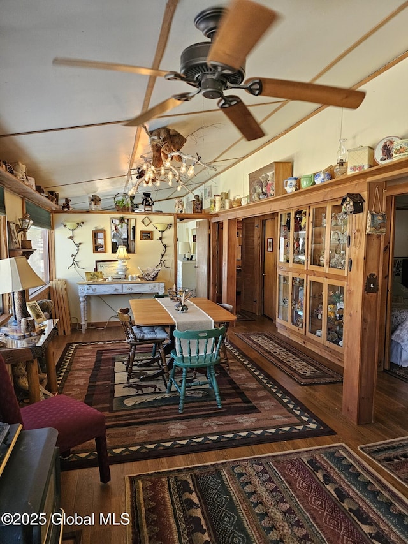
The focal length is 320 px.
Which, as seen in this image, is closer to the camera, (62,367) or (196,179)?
(62,367)

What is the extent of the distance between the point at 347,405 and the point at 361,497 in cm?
97

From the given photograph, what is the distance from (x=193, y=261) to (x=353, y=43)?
6.47 m

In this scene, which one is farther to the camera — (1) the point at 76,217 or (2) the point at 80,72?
(1) the point at 76,217

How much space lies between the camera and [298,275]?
484 cm

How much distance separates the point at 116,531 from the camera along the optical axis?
173cm

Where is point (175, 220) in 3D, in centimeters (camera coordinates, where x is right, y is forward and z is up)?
(-54, 616, 97)

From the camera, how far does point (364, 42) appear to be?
7.70 ft

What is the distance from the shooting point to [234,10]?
1218 millimetres

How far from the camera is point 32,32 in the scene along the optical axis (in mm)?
1583

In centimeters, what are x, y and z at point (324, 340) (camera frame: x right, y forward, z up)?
(159, 427, -91)

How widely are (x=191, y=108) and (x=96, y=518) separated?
128 inches

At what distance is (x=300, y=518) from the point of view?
5.93ft

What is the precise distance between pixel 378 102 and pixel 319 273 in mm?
2125

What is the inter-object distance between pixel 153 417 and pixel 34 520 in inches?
74.9

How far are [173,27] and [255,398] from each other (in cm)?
302

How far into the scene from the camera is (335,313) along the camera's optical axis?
4145 millimetres

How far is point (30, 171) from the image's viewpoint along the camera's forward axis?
3.96 meters

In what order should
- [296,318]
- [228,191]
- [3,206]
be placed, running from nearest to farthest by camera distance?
1. [3,206]
2. [296,318]
3. [228,191]

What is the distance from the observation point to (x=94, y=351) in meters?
4.62

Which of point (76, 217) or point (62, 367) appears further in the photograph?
point (76, 217)

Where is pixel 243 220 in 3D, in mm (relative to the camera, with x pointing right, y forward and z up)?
(926, 7508, 1186)

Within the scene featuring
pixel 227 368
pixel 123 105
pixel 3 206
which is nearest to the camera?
pixel 123 105
